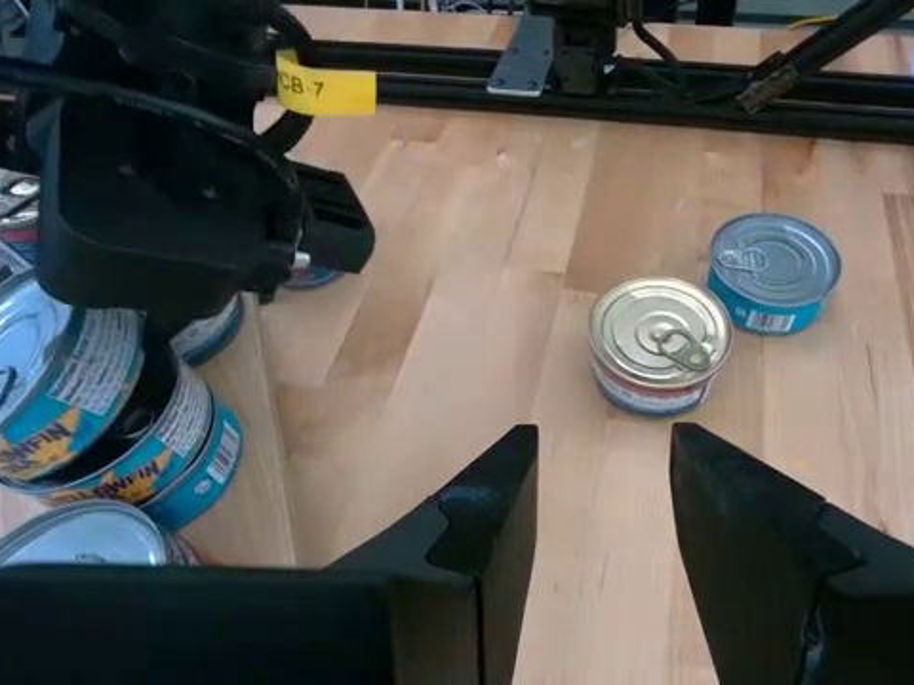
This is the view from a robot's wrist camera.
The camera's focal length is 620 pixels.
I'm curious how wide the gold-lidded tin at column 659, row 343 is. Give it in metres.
~0.081 m
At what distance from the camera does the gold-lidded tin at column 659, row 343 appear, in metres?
~0.365 m
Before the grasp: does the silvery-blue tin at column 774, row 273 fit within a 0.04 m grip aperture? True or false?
false
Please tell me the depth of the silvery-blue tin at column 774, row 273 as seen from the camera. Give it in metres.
~0.404 m
